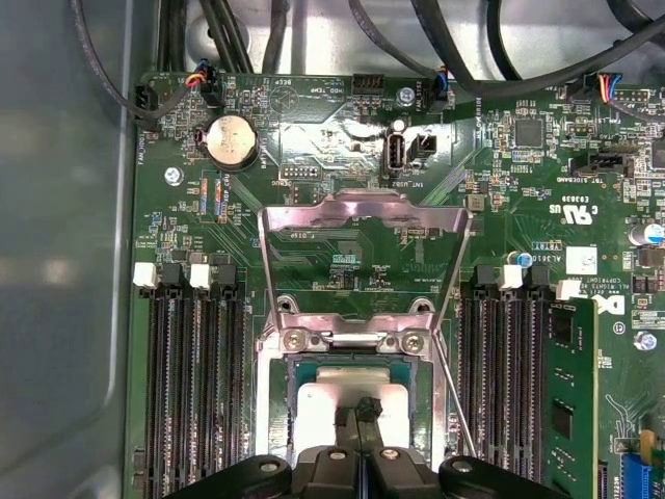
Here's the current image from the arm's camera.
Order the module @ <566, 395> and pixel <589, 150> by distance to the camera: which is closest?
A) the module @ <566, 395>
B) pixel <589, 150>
A
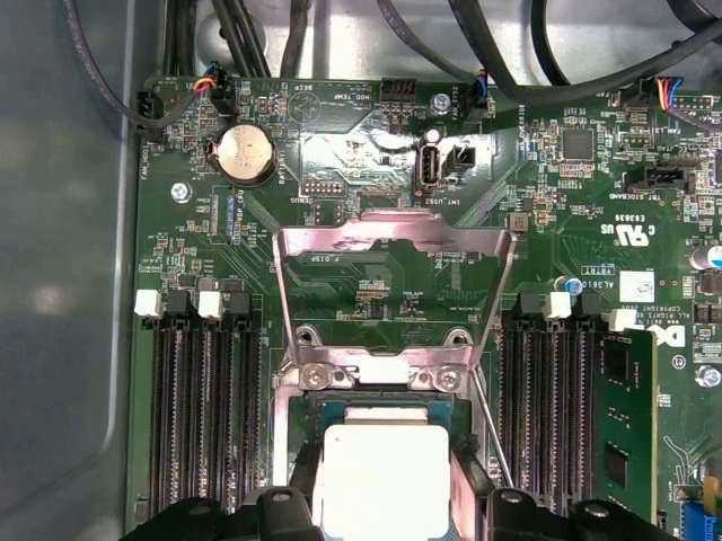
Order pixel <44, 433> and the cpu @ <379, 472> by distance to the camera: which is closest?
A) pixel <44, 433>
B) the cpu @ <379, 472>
A
